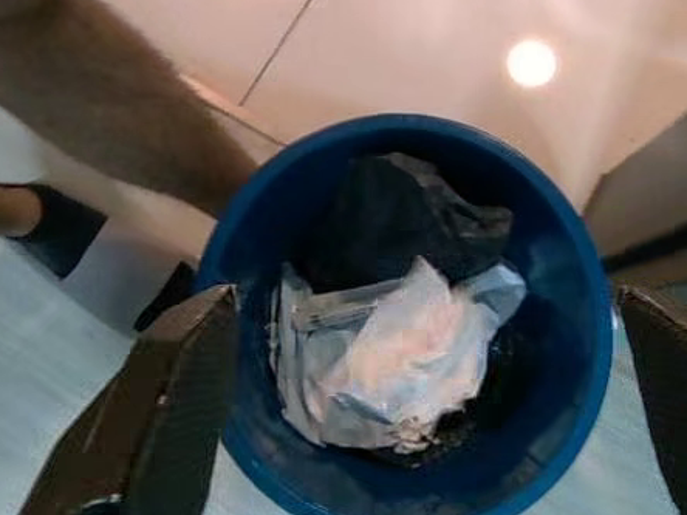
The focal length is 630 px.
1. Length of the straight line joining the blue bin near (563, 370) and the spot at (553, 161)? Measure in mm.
About 328 millimeters apart.
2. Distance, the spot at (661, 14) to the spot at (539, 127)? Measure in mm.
~242 millimeters
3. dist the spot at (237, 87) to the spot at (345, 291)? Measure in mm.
It's about 364 millimeters.
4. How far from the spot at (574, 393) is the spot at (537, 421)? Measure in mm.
Somewhere around 48 millimeters.
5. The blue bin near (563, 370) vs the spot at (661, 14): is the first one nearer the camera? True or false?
true
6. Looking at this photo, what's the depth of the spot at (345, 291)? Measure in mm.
The depth is 555 millimeters.
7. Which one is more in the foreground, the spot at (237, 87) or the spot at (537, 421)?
Closer: the spot at (537, 421)
